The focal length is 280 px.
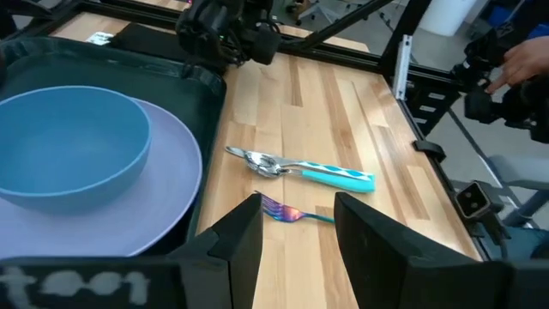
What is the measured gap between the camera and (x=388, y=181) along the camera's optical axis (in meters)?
0.444

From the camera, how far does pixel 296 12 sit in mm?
2801

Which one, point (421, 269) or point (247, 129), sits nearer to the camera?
point (421, 269)

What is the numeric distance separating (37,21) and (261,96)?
1.427ft

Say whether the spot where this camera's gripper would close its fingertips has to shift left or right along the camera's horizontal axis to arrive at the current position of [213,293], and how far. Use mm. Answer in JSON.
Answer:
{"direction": "left", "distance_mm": 20}

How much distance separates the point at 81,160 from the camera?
0.339m

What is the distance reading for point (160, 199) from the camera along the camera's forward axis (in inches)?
12.31

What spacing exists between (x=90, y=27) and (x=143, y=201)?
46.8 centimetres

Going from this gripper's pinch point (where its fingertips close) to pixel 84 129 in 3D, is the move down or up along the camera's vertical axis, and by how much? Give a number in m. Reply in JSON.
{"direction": "up", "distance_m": 0.056}

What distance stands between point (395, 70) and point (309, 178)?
1.415 feet

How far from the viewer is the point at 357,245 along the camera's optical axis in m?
0.084

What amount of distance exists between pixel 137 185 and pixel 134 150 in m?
0.044

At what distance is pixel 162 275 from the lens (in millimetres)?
35

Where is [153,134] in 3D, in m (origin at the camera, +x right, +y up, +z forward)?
(-0.165, 0.031, 0.371)

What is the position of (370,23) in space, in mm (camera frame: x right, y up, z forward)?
(1243, 1775, 3657)

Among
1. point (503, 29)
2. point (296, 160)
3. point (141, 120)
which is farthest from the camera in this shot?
point (503, 29)

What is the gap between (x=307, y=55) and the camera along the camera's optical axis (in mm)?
690

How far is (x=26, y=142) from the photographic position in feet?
1.047

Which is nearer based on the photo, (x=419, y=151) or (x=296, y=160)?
(x=296, y=160)

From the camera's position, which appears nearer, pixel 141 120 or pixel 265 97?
pixel 141 120

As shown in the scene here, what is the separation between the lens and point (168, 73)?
1.663ft

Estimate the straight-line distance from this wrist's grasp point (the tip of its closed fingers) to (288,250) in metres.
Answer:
0.230

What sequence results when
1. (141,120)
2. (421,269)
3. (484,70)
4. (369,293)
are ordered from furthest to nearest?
(484,70), (141,120), (369,293), (421,269)

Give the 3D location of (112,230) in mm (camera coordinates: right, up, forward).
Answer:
(-167, -74, 282)

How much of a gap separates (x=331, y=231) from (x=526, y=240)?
22.43 inches

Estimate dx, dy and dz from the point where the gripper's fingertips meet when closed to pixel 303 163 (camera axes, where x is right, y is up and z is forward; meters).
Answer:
(0.030, 0.010, 0.308)

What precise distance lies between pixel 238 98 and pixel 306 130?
0.449ft
